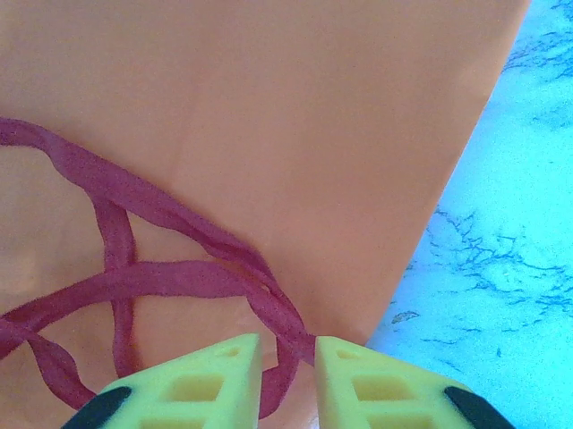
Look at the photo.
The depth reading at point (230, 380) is 6.9 centimetres.
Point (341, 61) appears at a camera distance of 17.3 centimetres.
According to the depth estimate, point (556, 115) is 16.9 centimetres from the camera.
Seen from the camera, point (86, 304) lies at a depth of 19.9 centimetres.
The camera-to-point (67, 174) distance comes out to 19.3 centimetres.
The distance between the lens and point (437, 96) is 17.4 centimetres.
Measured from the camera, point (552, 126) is 17.0 centimetres away.
